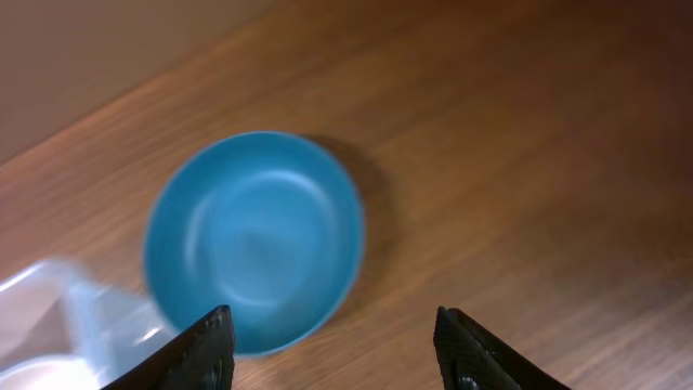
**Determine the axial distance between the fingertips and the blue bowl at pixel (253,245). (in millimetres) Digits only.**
225

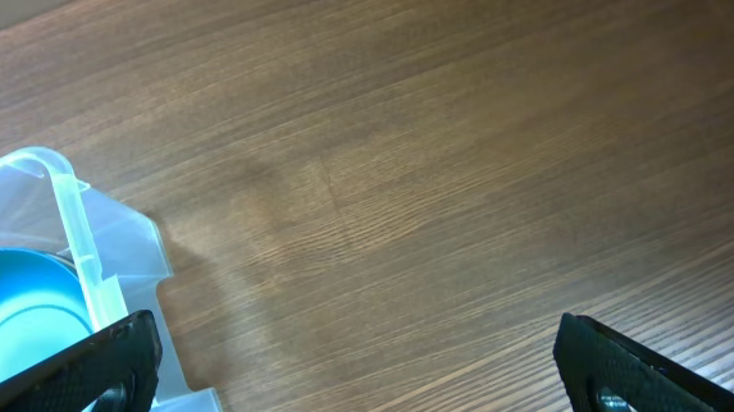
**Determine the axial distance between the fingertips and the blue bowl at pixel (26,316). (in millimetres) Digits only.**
204

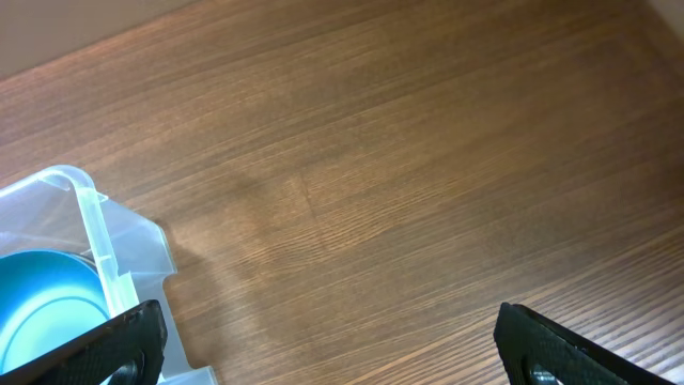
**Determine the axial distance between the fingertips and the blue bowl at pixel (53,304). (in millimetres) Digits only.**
204

